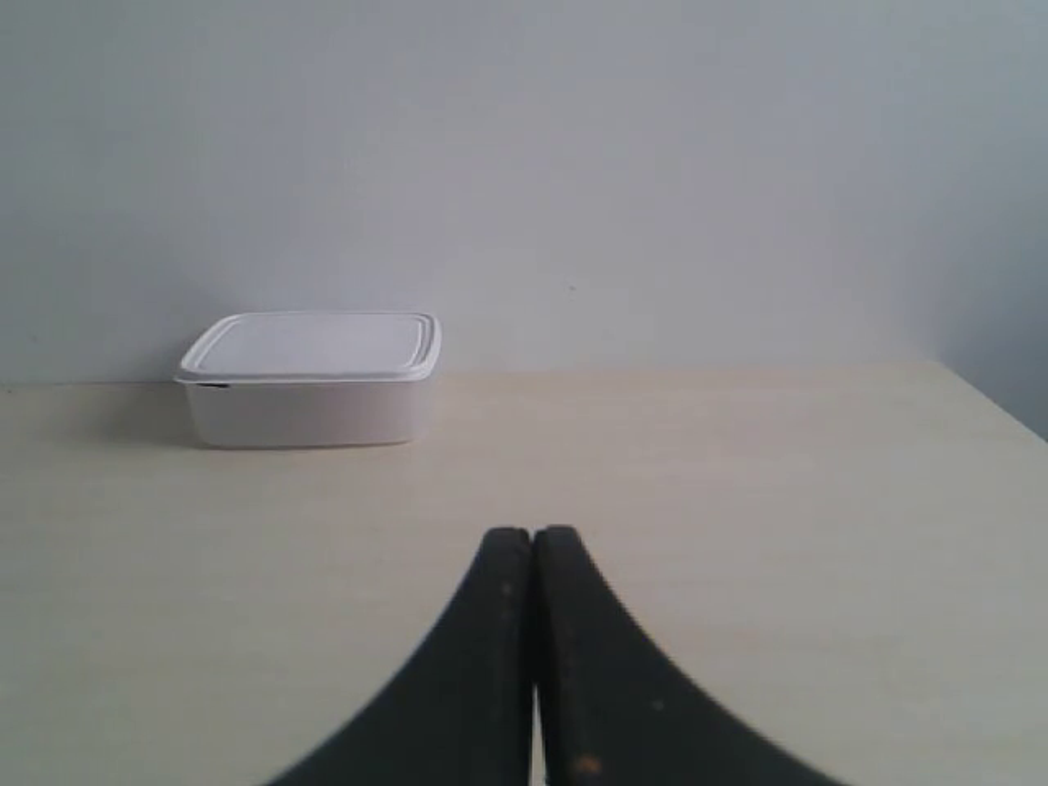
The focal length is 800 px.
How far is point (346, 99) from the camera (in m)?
0.602
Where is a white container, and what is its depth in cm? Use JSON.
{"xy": [285, 377], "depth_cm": 57.4}
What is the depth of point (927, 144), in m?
0.644
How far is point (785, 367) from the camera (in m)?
0.737
